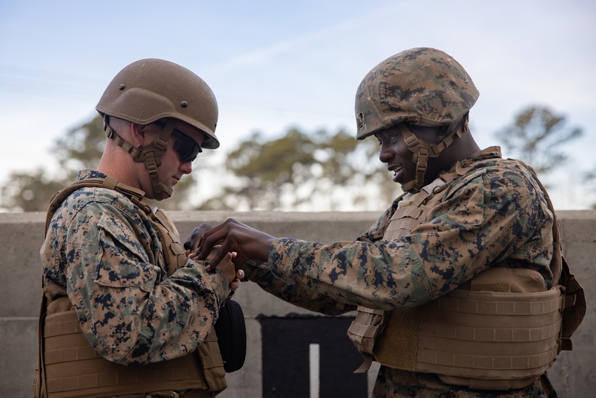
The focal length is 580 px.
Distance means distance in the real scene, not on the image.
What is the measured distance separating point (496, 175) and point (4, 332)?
383 centimetres

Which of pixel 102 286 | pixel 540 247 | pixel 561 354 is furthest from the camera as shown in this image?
pixel 561 354

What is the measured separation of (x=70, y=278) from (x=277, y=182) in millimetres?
28736

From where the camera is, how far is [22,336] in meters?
4.52

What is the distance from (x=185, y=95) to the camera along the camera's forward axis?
3.04 meters

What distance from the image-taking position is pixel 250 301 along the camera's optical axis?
4.66m

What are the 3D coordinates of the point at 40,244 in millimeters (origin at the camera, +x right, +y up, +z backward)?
(-2017, -355, -4574)

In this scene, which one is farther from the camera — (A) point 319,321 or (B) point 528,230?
(A) point 319,321

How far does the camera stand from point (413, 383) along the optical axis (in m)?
2.91

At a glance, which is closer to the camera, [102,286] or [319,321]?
[102,286]

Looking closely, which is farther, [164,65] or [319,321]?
[319,321]

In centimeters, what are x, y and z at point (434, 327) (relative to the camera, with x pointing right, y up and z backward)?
(66, -62, -279)

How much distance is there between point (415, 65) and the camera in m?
3.04

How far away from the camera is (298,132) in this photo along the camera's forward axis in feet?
112

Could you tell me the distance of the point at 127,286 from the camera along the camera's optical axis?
241cm

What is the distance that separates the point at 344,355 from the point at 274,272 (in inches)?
77.2

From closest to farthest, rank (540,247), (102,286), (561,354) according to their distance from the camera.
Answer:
(102,286)
(540,247)
(561,354)

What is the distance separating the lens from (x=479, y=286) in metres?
2.76

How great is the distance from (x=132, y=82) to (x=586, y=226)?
3.59 m

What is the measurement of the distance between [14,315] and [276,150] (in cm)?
2823

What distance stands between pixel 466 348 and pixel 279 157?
29887mm

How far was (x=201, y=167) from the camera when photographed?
98.4 feet

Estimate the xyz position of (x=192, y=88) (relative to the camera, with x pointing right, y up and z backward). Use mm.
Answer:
(-559, 586, -3098)
